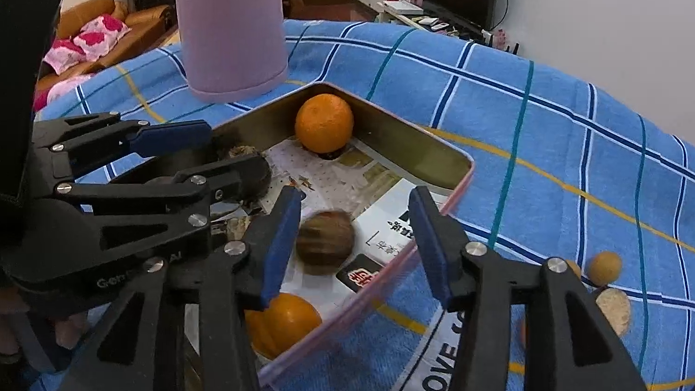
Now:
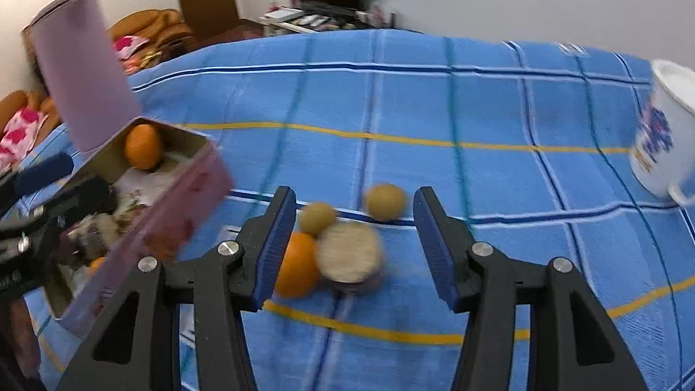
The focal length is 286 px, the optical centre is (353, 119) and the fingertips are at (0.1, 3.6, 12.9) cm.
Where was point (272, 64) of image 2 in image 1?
[488, 78]
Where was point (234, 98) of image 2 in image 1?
[445, 102]
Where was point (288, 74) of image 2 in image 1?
[508, 97]
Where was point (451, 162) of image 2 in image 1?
[636, 239]
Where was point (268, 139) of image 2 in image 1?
[490, 166]
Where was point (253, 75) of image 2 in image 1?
[466, 82]
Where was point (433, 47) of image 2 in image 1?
[633, 122]
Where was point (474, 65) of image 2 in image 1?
[658, 152]
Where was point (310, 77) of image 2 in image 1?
[531, 110]
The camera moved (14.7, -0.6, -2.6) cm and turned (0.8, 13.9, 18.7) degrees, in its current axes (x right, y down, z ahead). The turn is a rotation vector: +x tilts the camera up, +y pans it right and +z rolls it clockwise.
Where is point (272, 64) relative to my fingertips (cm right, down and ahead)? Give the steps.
In image 1: (488, 78)
Lens distortion: too large to triangulate
Estimated depth ~ 32.0 cm
Right of the camera ~ -9.4 cm
Down from the camera ~ -6.4 cm
From the fingertips = (right, down, depth) - fingertips = (-9.4, -6.4, 32.0) - (0.1, 3.6, 12.9) = (-9.5, -10.0, 19.1) cm
Would closing now pinch that exact spot? no
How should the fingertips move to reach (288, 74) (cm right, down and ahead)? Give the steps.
In image 1: (508, 97)
Lens distortion: too large to triangulate
Estimated depth ~ 30.8 cm
Right of the camera ~ -7.1 cm
Down from the camera ~ -5.0 cm
From the fingertips = (right, down, depth) - fingertips = (-7.1, -5.0, 30.8) - (0.1, 3.6, 12.9) = (-7.2, -8.6, 17.9) cm
Would closing now pinch that exact spot? no
